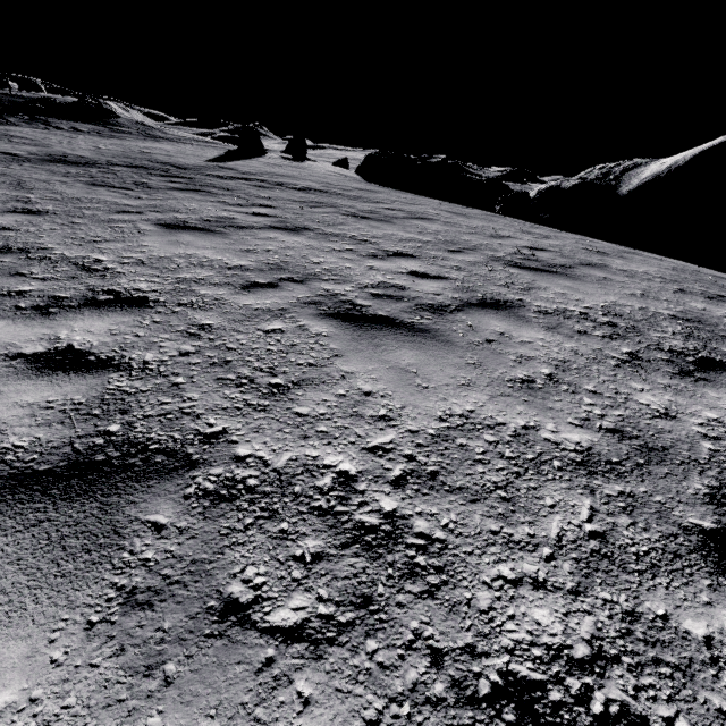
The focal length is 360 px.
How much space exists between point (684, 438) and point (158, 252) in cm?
563

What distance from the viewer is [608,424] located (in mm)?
2531

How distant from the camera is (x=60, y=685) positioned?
107cm

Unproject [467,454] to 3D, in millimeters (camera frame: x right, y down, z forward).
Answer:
(611, 532, 2113)

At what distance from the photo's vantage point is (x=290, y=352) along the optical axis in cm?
289

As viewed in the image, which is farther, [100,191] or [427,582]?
[100,191]

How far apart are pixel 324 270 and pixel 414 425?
3097 mm

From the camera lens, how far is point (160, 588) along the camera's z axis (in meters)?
1.33

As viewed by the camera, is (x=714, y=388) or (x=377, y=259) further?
(x=377, y=259)

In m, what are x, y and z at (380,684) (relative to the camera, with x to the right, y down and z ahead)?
(0.06, 1.03, 1.16)

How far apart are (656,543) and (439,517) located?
105cm

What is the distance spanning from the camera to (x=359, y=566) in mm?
1477

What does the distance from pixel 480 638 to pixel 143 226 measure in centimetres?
658

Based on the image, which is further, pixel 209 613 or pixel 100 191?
pixel 100 191

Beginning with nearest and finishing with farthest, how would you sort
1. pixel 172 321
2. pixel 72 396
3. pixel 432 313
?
1. pixel 72 396
2. pixel 172 321
3. pixel 432 313

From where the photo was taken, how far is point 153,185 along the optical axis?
8.92 meters

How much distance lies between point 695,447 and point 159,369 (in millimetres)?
3656

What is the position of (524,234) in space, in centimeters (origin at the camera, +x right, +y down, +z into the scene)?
(436, -347, 980)

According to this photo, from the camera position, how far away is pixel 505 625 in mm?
1351

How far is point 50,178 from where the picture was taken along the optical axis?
8.16 m

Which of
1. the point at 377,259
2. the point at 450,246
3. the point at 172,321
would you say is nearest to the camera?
the point at 172,321

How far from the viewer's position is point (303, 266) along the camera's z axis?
484 centimetres

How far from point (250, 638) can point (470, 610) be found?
2.64 ft
